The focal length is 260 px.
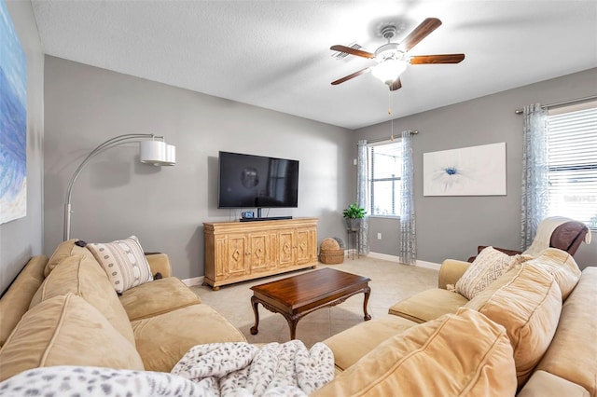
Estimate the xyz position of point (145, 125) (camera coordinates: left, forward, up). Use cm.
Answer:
(189, 328, 91)

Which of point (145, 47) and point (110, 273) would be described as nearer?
point (110, 273)

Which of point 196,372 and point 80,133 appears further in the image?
point 80,133

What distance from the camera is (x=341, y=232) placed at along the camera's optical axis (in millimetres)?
5469

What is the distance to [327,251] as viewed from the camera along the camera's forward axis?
4.79 m

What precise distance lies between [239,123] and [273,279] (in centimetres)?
240

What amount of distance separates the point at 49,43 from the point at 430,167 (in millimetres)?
4991

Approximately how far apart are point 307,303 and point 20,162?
6.66ft

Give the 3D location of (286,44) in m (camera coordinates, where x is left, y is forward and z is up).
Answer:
(0.11, 2.52, 1.47)

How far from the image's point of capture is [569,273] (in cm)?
129

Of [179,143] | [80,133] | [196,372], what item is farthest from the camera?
[179,143]

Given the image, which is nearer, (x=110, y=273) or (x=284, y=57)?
(x=110, y=273)

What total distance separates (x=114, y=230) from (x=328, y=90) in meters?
3.18

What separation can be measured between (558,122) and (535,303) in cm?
369

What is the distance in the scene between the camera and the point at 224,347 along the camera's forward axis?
106 cm

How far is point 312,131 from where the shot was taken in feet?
16.3

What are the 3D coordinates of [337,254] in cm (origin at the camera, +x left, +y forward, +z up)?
(-70, 479, -102)

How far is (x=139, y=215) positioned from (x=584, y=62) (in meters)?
5.31

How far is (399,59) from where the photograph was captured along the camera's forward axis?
2.25 metres

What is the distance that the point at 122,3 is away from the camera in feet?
6.58

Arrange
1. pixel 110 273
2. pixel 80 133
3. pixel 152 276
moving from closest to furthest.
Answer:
pixel 110 273 < pixel 152 276 < pixel 80 133

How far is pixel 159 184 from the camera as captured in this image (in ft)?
11.0

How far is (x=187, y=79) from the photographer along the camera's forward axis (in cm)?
326
